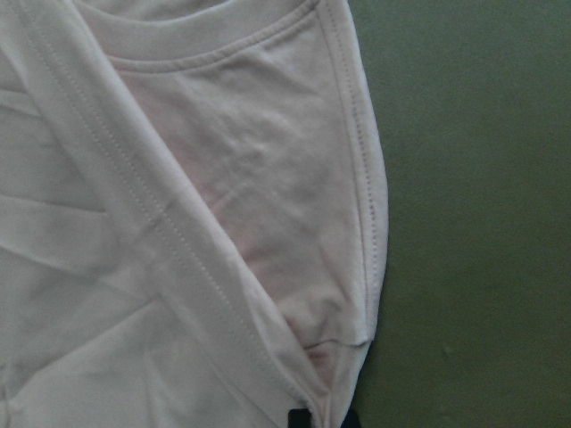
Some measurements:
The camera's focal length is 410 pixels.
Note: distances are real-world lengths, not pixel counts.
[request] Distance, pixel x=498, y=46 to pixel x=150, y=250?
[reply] Approx. 0.153 m
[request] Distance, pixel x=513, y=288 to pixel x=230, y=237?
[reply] Approx. 0.107 m
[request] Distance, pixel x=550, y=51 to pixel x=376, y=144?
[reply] Approx. 0.073 m
